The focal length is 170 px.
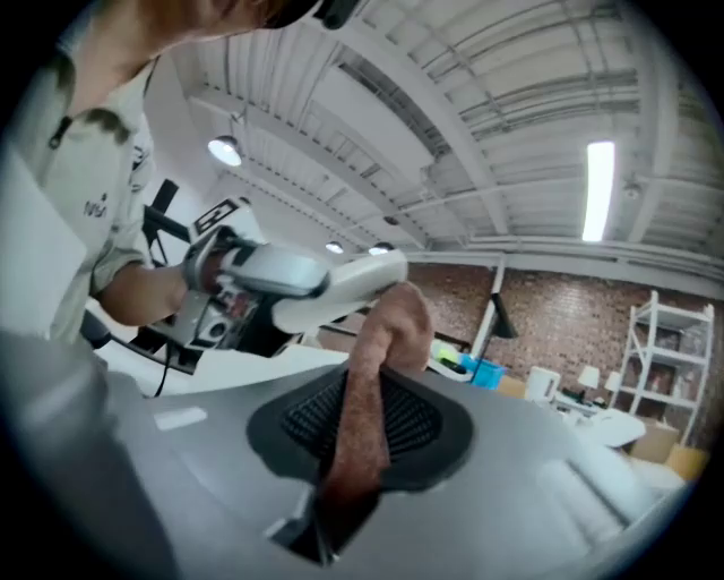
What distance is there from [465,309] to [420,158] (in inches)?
98.66

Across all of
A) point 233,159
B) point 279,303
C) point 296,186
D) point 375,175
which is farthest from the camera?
point 296,186

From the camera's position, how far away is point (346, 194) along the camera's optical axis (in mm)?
3542

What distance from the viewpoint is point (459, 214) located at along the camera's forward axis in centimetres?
255.2

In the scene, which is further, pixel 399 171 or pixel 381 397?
pixel 399 171

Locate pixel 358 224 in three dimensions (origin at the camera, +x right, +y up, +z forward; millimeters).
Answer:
(-173, 1518, 4400)

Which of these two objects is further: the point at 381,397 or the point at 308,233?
the point at 308,233

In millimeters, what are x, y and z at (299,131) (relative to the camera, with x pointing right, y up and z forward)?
(-1037, 2377, 2080)

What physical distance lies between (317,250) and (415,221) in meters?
3.688

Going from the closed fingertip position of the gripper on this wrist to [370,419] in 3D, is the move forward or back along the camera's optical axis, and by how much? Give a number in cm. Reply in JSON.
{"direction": "back", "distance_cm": 2.2}

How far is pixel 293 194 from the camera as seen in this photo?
3861mm

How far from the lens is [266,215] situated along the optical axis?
479.4 centimetres

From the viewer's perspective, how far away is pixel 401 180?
2.427 m

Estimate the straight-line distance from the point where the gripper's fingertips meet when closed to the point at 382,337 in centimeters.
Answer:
2.5

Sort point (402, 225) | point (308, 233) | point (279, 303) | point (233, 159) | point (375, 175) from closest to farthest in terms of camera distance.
point (279, 303)
point (233, 159)
point (375, 175)
point (402, 225)
point (308, 233)

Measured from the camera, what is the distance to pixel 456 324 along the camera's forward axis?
2782mm

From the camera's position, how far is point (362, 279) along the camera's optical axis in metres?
0.122

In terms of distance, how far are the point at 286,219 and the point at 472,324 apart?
584.4 cm

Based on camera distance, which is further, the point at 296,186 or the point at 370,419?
the point at 296,186

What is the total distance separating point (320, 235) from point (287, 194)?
2.168 meters

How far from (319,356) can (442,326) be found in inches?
116.67

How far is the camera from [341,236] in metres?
6.106

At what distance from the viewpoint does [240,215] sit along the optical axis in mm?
142

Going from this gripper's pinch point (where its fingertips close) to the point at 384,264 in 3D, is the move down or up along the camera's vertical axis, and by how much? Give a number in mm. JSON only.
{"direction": "up", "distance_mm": 66}

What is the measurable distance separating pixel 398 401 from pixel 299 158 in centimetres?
384.0

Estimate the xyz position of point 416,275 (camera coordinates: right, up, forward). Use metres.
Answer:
(1.257, 0.143, 3.978)

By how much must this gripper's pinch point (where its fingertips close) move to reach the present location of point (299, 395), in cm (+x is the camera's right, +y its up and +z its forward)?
(-2.1, 0.4, -4.4)
